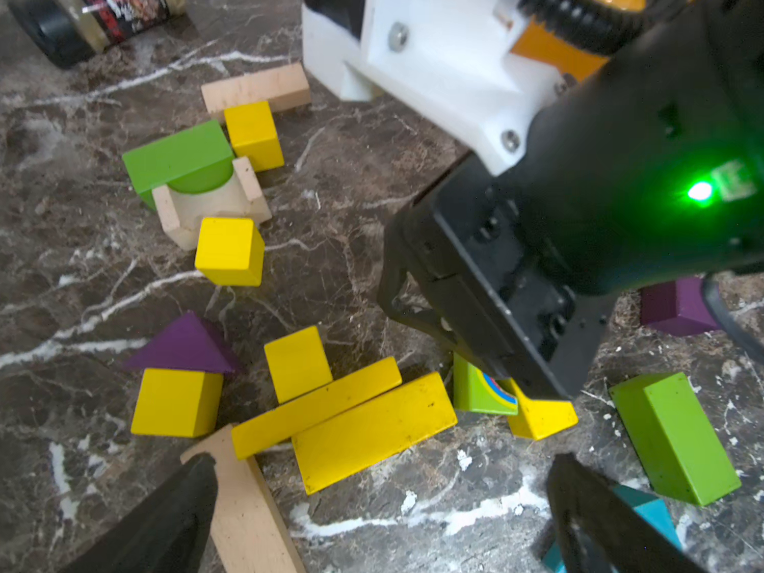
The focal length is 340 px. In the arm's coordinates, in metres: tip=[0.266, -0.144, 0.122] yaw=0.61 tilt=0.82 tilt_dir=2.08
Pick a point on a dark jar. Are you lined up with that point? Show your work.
Dark jar: at (95, 11)
Where the gripper would land if lowered straight down: (363, 443)
Error right in the image ≈ -0.190 m
Error up in the image ≈ 0.262 m
Image right, in the arm's axes = (cos(yaw), sin(yaw)) = (cos(0.61), sin(0.61)) = (0.820, 0.573)
Image up, in the arm's axes = (-sin(yaw), cos(yaw)) = (-0.573, 0.820)
Move = error right × image right + error up × image up = -0.190 × (0.820, 0.573) + 0.262 × (-0.573, 0.820) = (-0.306, 0.106) m
Goal = tip + move = (0.266, -0.144) + (-0.306, 0.106) = (-0.040, -0.038) m
Length of the move = √((-0.306)² + 0.106²) = 0.324 m
Lined up (within 0.02 m)? 0.324 ≥ 0.02, so no
